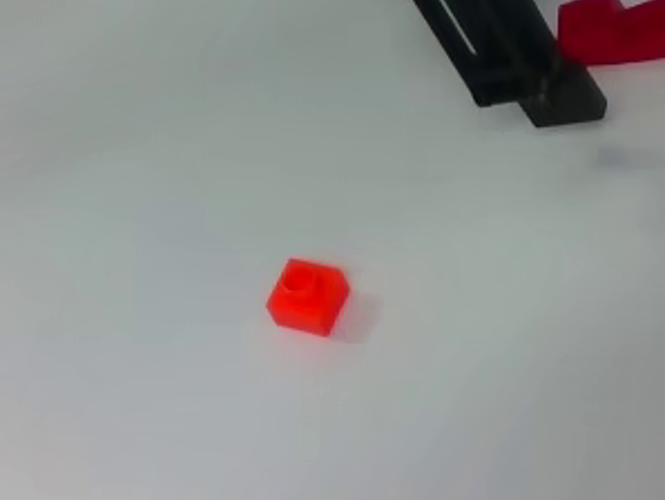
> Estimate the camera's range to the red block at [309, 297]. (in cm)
34.5 cm.
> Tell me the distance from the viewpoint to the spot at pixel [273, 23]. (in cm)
42.2 cm.
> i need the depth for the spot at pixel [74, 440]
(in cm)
35.4 cm.
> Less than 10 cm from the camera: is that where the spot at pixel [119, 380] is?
No.
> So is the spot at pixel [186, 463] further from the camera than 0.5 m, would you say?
No.
